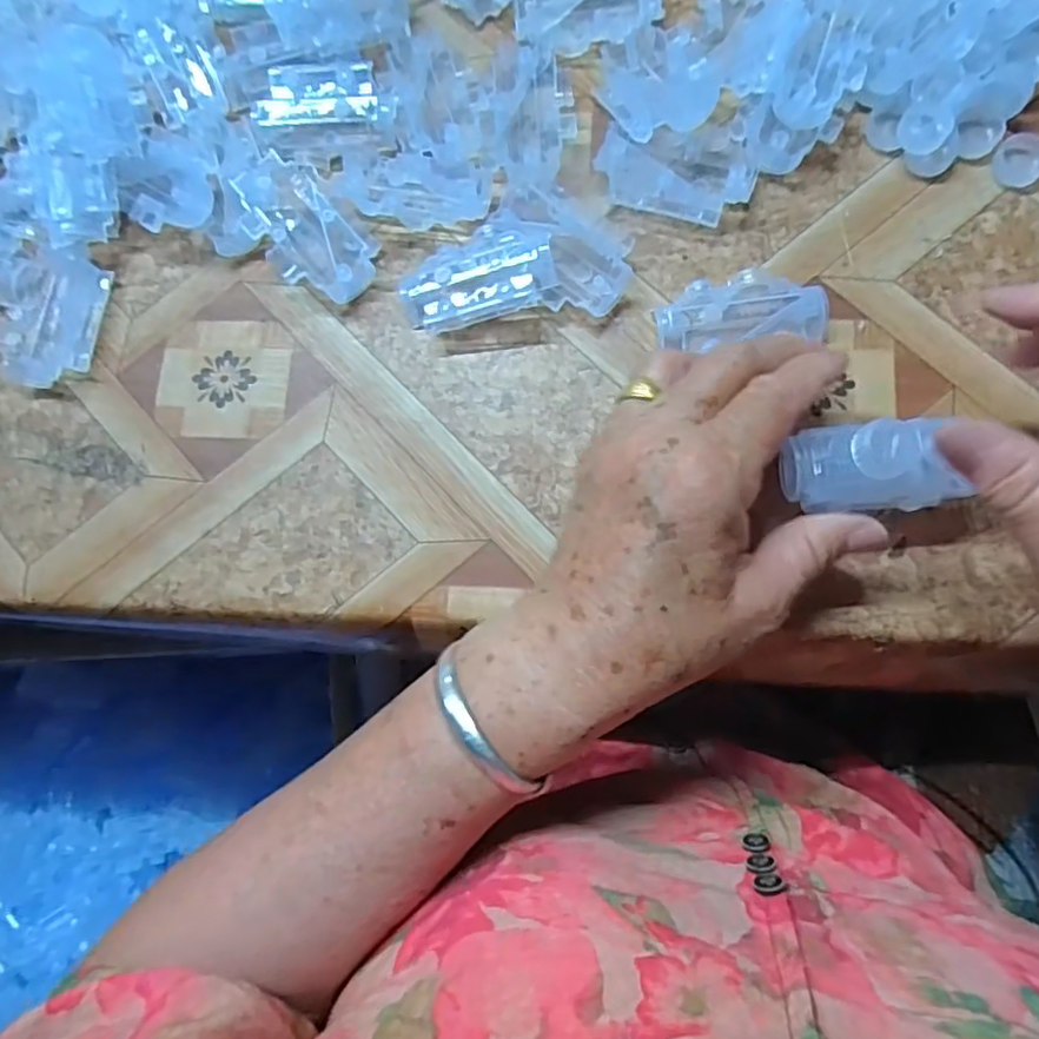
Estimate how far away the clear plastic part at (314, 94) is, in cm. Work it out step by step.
Edge pixels: (252, 107), (378, 102)
True size: about 5.9 cm
Size in the image = sqrt((378 - 252)^2 + (107 - 102)^2) = 126 px
Focal length: about 680 px
Depth = focal length * true size / size in the image = 680 * 5.9 / 126 = 31.8 cm
